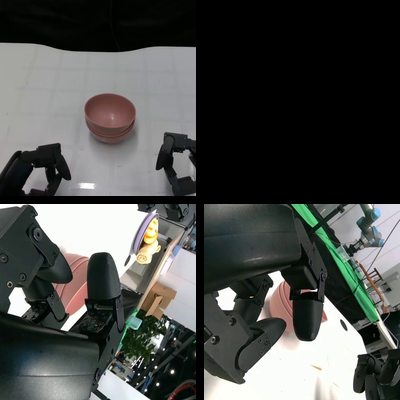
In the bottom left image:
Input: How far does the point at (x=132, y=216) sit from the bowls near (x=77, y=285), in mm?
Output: 403
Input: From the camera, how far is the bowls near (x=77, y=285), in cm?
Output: 27.4
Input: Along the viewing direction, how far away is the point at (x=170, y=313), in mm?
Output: 2389
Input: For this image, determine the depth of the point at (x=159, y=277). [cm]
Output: 213.0
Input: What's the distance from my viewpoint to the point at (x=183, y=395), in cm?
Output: 434.1
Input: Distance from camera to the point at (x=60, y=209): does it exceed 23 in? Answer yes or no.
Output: no
